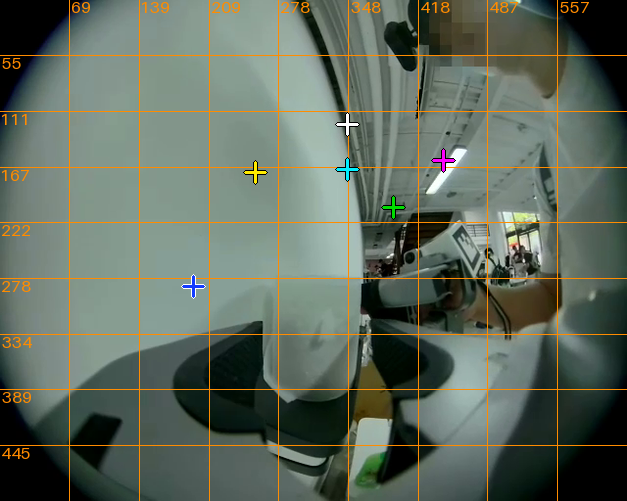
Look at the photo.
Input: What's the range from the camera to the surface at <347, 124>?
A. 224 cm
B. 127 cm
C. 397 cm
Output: B
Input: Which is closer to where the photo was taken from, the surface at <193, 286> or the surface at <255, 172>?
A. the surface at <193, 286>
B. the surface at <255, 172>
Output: A
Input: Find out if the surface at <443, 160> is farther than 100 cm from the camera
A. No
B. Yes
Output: B
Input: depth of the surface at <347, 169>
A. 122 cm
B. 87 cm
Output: A
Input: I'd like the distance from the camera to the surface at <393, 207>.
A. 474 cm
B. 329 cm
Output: B
